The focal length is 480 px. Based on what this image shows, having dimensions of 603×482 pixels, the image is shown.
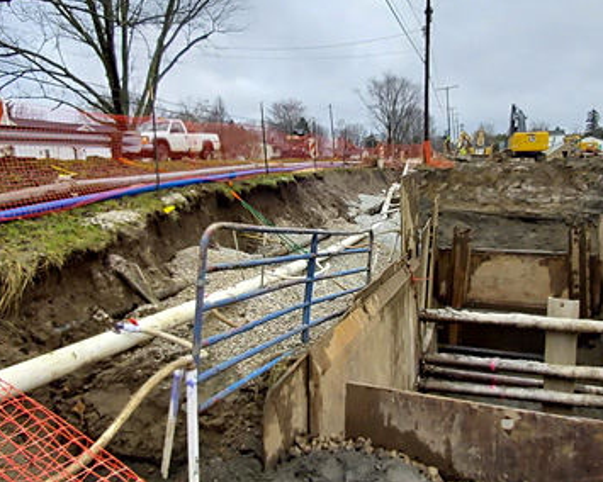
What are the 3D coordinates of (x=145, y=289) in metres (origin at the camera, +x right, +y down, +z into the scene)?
(-1.91, 0.60, 5.93)

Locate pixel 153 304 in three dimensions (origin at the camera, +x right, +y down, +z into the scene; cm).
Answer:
(-176, 76, 576)

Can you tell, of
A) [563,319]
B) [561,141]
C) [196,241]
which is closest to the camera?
[563,319]

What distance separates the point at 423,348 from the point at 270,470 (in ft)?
17.2

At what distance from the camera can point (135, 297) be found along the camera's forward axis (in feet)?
18.8

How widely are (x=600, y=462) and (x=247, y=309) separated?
12.4 ft

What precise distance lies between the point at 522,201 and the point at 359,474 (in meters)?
14.9

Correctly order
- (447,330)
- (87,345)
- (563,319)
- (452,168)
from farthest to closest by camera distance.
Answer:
(452,168) → (447,330) → (563,319) → (87,345)

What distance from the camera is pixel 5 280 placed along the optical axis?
4.27 metres

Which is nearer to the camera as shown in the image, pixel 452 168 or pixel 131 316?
pixel 131 316

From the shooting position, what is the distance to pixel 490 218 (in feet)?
48.3

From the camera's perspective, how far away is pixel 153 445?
3.22 metres

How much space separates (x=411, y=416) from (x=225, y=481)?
1.57 m

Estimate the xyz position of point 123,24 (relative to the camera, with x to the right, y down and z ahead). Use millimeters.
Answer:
(-5894, -7177, 15970)

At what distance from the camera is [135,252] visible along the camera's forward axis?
632cm

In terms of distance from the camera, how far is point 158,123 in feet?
50.8

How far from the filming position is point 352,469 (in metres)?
3.34

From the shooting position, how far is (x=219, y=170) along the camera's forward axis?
1213cm

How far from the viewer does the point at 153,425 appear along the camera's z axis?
131 inches

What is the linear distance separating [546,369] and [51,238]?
614 cm

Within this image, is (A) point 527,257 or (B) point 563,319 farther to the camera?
(A) point 527,257

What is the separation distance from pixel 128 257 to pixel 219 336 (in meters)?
3.64

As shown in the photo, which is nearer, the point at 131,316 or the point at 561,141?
the point at 131,316
